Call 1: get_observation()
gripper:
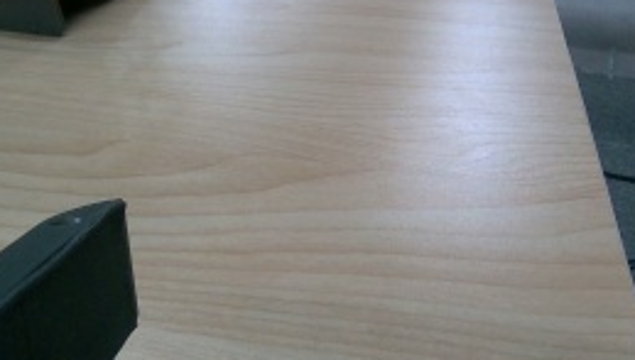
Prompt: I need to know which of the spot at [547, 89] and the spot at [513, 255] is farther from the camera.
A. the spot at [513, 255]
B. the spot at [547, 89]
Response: B

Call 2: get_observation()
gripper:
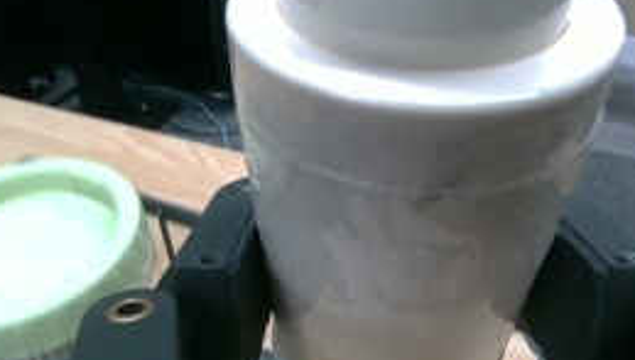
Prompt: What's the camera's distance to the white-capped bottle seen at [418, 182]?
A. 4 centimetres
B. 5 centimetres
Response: B

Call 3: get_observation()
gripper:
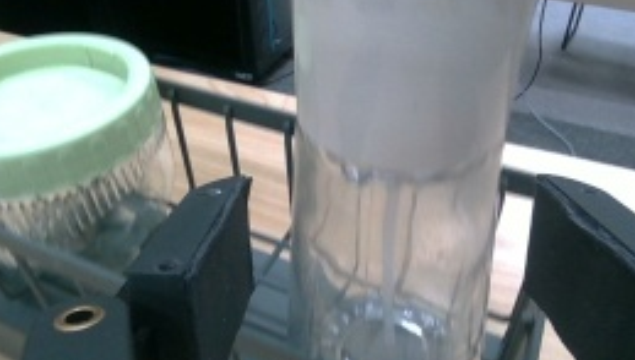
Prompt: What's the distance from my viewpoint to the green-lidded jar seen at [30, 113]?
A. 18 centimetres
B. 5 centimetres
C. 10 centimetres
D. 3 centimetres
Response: A

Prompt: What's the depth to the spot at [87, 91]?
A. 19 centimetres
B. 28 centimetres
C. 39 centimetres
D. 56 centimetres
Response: A

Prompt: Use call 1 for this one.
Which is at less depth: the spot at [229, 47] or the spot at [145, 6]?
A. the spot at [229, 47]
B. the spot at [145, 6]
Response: A

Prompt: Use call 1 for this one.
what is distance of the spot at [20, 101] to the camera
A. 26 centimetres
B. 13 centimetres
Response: A

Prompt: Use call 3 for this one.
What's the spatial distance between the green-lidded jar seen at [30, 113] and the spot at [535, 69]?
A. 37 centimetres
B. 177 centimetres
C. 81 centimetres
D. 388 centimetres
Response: B

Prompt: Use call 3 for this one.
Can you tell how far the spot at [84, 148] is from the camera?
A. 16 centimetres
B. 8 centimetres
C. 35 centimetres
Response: A

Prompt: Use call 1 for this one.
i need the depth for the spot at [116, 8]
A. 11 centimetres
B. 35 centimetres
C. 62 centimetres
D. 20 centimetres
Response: B

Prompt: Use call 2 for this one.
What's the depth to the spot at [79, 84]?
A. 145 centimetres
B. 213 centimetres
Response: A

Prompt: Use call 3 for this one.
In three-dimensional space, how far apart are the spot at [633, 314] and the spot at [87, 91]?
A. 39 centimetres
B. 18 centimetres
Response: B

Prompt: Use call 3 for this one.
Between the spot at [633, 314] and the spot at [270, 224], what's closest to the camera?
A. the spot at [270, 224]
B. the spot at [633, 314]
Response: B

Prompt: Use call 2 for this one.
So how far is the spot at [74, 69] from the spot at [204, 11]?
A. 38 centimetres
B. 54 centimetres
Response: A

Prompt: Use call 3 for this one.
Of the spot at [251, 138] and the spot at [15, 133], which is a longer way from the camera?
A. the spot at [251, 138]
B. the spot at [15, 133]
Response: A

